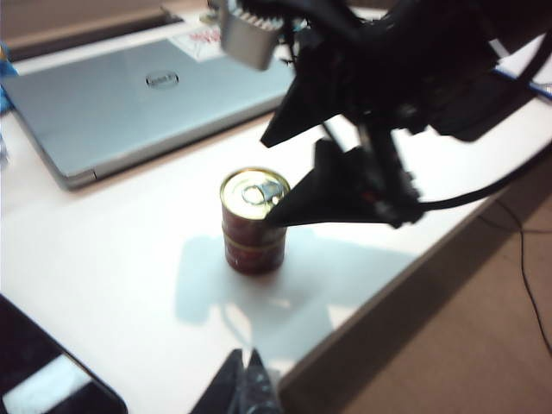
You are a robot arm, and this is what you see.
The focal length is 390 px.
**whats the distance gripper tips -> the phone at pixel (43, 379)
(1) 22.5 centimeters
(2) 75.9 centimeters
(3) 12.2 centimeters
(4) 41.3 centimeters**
1

